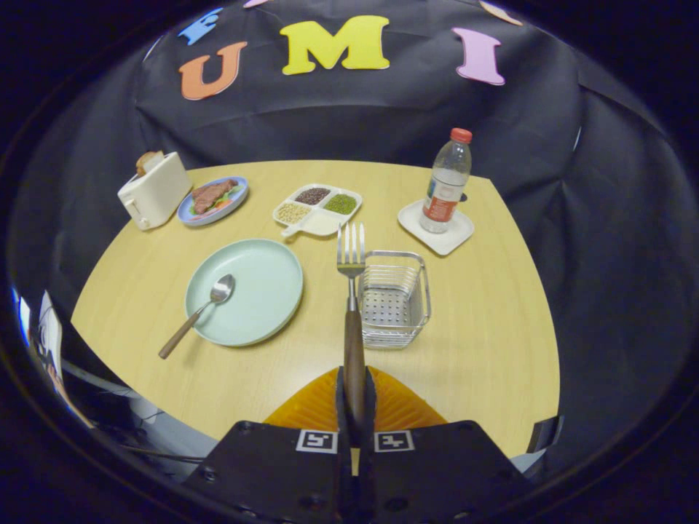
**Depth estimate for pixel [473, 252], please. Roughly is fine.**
39 centimeters

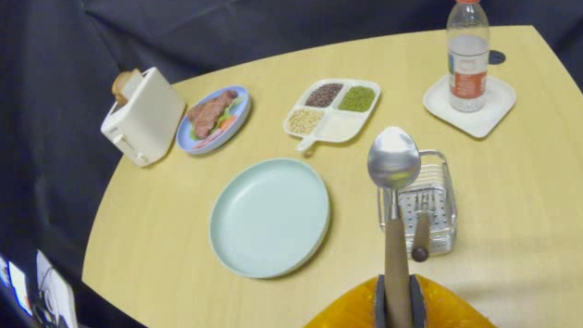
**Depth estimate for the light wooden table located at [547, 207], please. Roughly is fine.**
26 centimeters

